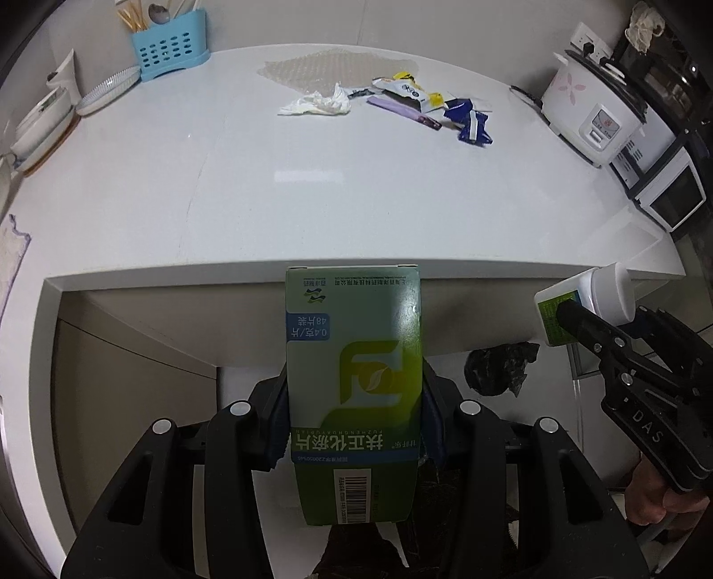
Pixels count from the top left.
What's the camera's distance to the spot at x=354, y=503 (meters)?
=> 0.085 m, roughly.
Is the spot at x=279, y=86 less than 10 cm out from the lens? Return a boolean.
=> false
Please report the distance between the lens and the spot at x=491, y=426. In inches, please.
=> It's 2.6 in away.
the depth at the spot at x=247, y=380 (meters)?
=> The camera is 0.900 m from the spot at x=247, y=380.
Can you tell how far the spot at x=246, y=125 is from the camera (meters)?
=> Its depth is about 0.254 m.
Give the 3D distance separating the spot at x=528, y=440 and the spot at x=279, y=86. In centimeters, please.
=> I get 44.3 cm.
